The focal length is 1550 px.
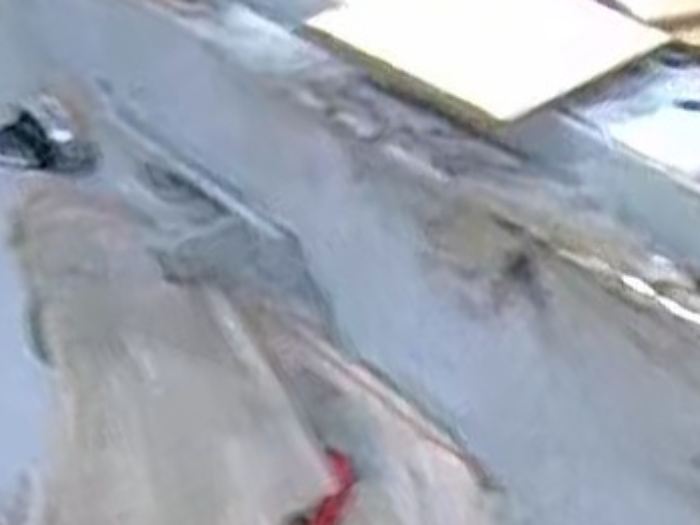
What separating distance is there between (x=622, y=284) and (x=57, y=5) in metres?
0.220

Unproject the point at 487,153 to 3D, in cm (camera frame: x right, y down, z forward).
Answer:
(3.3, -2.6, 36.6)

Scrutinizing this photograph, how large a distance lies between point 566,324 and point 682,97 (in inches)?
2.64

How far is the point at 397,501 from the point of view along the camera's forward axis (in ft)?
1.479

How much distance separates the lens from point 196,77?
43.9 cm

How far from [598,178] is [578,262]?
21mm

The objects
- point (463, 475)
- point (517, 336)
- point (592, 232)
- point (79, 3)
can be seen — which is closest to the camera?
point (592, 232)

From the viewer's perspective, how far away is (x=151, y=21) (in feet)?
1.463

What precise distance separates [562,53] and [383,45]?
0.045 metres

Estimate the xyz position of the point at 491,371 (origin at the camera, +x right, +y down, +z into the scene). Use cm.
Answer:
(3.6, 2.8, 39.6)

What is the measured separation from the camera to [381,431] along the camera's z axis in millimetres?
443

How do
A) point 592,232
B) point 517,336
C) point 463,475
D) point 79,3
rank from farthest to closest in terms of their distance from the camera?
point 79,3 > point 463,475 > point 517,336 > point 592,232

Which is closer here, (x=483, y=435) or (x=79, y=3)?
(x=483, y=435)

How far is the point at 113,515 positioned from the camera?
1.761 feet

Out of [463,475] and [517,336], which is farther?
[463,475]

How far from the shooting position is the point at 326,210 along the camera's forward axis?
42.0 centimetres

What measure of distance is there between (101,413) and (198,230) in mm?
88

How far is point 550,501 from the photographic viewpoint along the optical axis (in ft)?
1.313

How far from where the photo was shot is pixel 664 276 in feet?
1.099

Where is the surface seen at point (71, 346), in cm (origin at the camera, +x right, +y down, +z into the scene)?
(-8.9, 2.7, 51.1)

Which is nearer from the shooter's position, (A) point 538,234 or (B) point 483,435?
(A) point 538,234

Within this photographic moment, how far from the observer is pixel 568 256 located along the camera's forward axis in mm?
350

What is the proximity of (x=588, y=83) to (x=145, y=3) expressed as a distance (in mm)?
141
